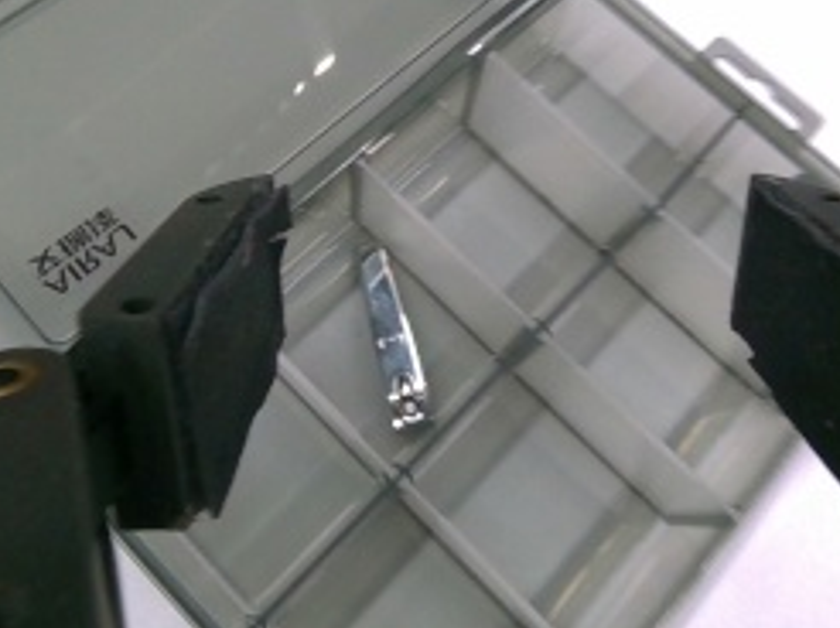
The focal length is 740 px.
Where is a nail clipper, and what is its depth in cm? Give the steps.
Location: (394, 363)
Edges: (376, 250), (413, 423)
Span in the image = sqrt((413 - 376)^2 + (423 - 250)^2) = 177 px
Physical span: about 5.2 cm
Depth = focal length * physical span / span in the image = 740 * 5.2 / 177 = 21.7 cm
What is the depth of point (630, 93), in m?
0.252
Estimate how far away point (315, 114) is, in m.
0.233
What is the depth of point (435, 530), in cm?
19.7
